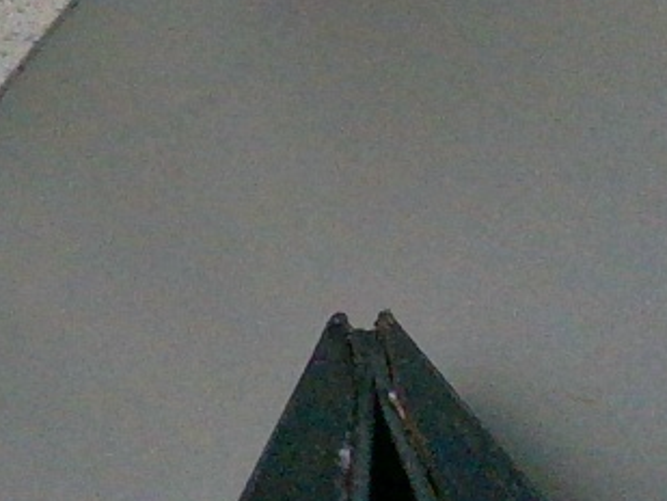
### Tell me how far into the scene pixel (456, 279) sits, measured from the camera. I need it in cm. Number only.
16.2

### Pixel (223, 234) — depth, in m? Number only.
0.184

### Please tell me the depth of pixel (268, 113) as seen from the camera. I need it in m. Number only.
0.186

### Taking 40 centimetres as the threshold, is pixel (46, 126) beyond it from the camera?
Nope

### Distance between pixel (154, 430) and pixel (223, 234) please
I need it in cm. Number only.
4.4

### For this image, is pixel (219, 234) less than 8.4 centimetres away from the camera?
Nope

